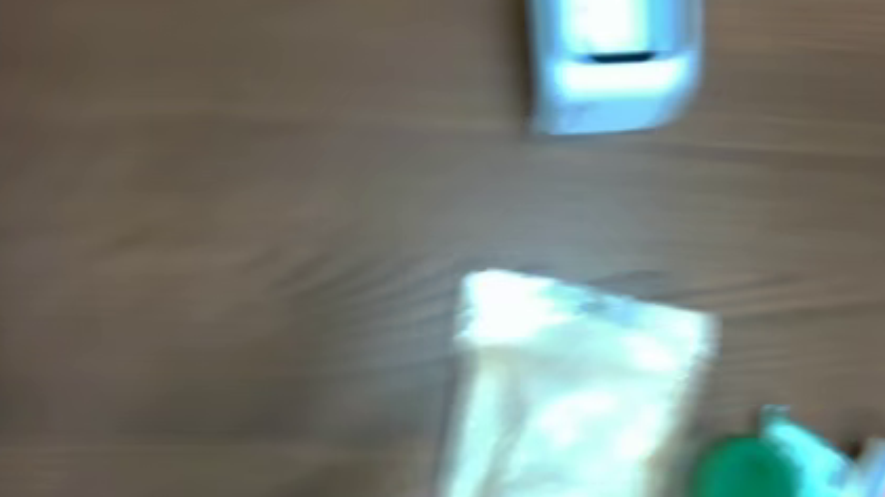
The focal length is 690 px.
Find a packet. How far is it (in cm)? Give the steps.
Location: (584, 361)
Edges: (449, 451), (662, 485)
Apparent span = √((662 − 449)² + (485 − 451)²) = 216 px
Real span ≈ 13.8 cm
Distance from the camera = focal length × real span ÷ apparent span = 690 × 13.8 ÷ 216 = 44.1 cm
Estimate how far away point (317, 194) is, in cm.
44.5
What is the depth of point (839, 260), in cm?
50.7
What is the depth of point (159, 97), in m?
0.43
